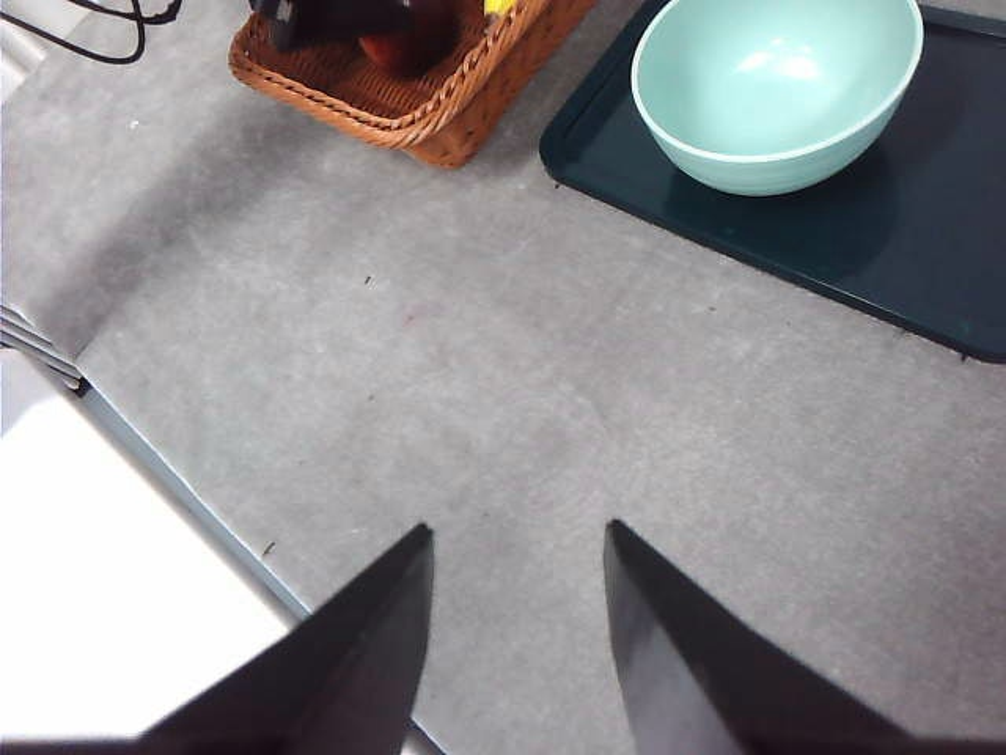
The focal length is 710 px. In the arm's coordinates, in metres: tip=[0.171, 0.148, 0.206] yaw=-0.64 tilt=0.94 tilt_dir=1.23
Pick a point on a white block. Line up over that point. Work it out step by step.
White block: at (95, 598)
Going straight down, the gripper lands at: (690, 672)
Error right in the picture ~ -0.308 m
Error up in the picture ~ 0.046 m
Picture right, in the arm's axes = (cos(yaw), sin(yaw)) = (cos(-0.64), sin(-0.64)) = (0.802, -0.597)
Picture up, in the arm's axes = (-sin(yaw), cos(yaw)) = (0.597, 0.802)
Move = error right * picture right + error up * picture up = -0.308 * (0.802, -0.597) + 0.046 * (0.597, 0.802) = (-0.220, 0.221) m
Target = tip + move = (0.171, 0.148) + (-0.220, 0.221) = (-0.049, 0.369) m
Distance to move = sqrt((-0.220)**2 + 0.221**2) = 0.312 m
Already lined up (within 0.02 m)? 0.312 >= 0.02, so no
